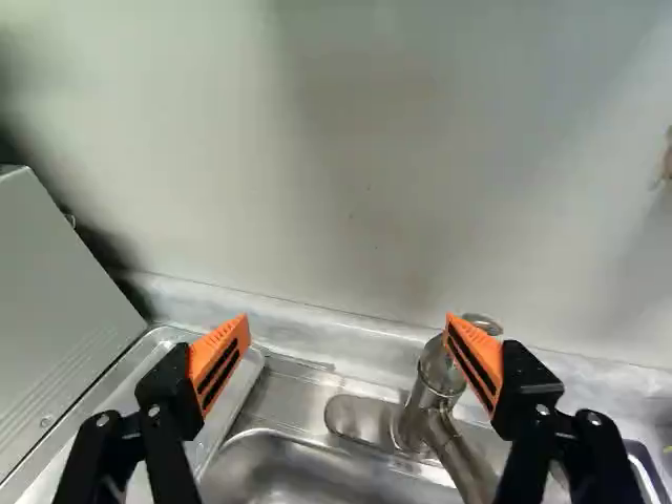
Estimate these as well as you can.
sensor-to-surface at x=256, y=148 distance (centimetres): 27.0
dist the surface at x=285, y=53 to the surface at x=457, y=445 (centimetres): 35.7
dist the surface at x=561, y=192 to the surface at x=256, y=148 (centimetres): 30.0
real distance the surface at x=322, y=57 to the surface at x=471, y=30 (centimetres): 11.4
deeper of the surface at x=471, y=30 and the surface at x=507, y=280: surface at x=507, y=280
the surface at x=561, y=192 range from camera (centimetres): 22.4
